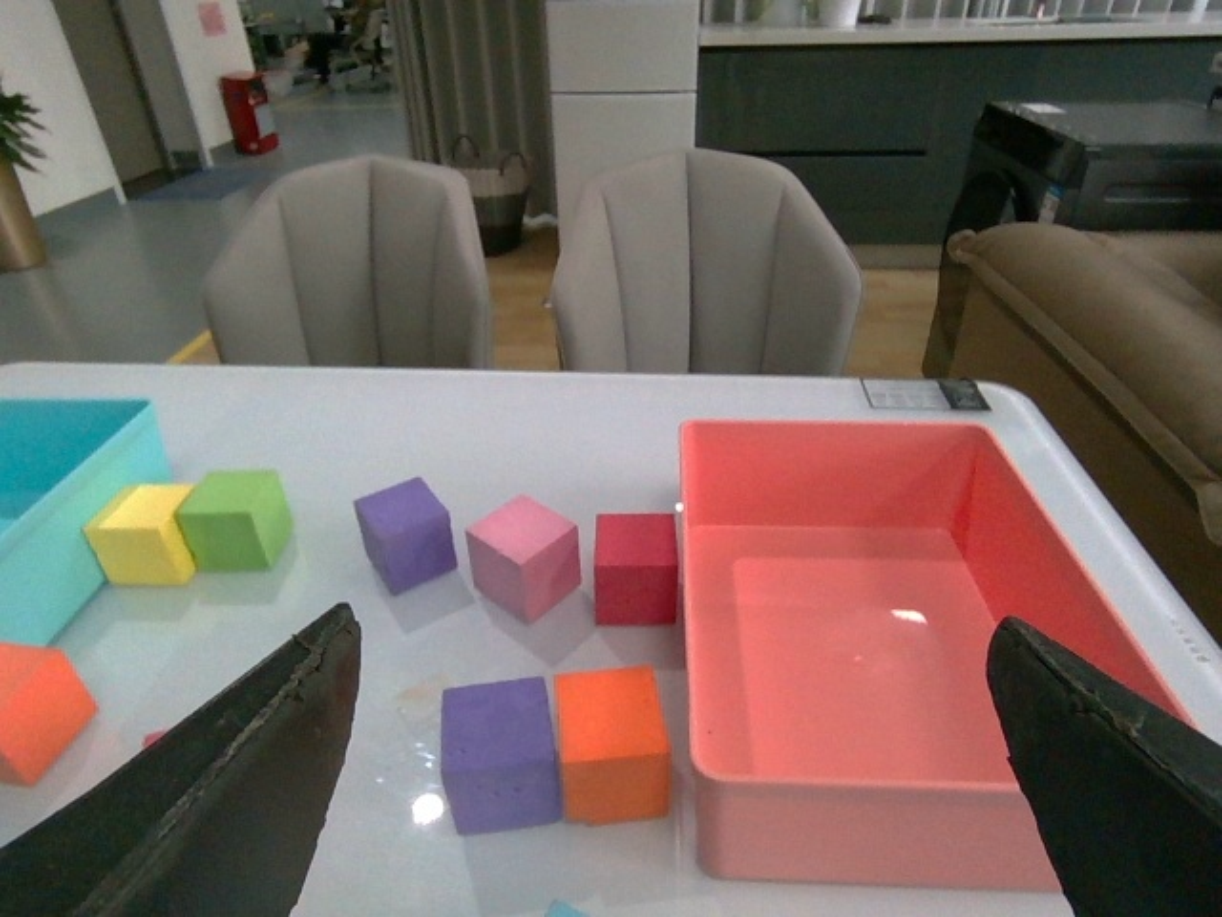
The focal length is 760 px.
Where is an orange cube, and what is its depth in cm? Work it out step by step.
Location: (608, 707)
Opposite edges: (607, 669), (621, 819)
Apparent size = √((621 − 607)² + (819 − 669)²) = 151 px
Real size ≈ 8.4 cm
Depth = focal length × real size ÷ apparent size = 760 × 8.4 ÷ 151 = 42.3 cm
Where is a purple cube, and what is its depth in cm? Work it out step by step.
Location: (499, 740)
Opposite edges: (488, 685), (508, 829)
Apparent size = √((508 − 488)² + (829 − 685)²) = 145 px
Real size ≈ 8.1 cm
Depth = focal length × real size ÷ apparent size = 760 × 8.1 ÷ 145 = 42.5 cm
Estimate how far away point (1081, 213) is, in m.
1.640
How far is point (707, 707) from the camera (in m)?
0.501
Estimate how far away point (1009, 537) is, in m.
0.547
